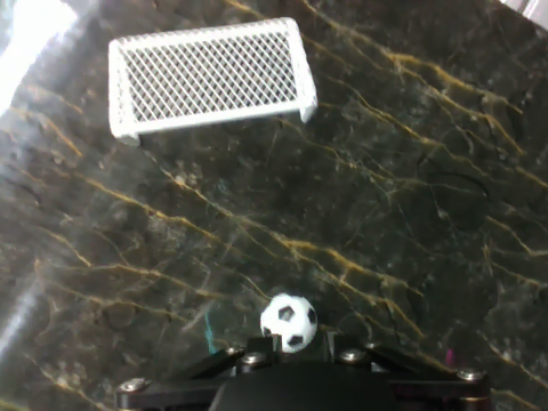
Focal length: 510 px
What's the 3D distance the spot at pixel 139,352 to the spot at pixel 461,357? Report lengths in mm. 217
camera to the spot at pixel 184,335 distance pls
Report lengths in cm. 34.2
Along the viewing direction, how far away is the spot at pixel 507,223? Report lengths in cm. 35.2
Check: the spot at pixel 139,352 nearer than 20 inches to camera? yes
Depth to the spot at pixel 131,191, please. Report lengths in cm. 34.0
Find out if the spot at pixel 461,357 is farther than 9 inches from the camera yes
